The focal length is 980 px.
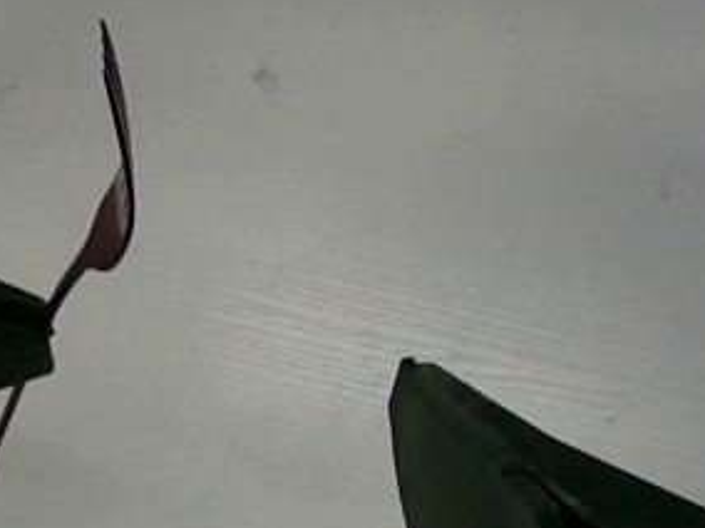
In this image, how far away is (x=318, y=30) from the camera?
567 mm

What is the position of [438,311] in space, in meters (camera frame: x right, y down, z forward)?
(0.038, 0.022, 0.471)

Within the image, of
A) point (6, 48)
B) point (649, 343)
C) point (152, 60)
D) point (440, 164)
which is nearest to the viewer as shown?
point (649, 343)

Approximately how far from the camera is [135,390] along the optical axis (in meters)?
0.503

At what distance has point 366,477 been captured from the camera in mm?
447

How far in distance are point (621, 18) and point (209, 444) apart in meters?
0.291

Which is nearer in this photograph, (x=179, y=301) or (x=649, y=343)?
(x=649, y=343)

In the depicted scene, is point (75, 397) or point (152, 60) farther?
point (152, 60)

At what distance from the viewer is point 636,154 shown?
18.62 inches

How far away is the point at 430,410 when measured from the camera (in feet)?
0.419

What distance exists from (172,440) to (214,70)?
0.740 feet

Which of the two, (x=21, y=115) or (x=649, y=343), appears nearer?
(x=649, y=343)

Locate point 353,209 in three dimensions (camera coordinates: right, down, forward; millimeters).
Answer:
(-1, -28, 508)

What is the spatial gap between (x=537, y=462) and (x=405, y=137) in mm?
422

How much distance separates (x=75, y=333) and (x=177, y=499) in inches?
4.70

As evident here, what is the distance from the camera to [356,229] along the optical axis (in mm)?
503

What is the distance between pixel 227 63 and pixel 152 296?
152mm

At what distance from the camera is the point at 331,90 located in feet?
1.789

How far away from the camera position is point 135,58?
60.7 centimetres

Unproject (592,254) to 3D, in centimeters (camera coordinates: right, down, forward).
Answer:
(10.4, -0.5, 46.0)

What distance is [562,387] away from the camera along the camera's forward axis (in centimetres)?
43.8

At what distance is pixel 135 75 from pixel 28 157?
0.086 meters

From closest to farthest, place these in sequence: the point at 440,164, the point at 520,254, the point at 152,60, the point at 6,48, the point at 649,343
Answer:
the point at 649,343, the point at 520,254, the point at 440,164, the point at 152,60, the point at 6,48
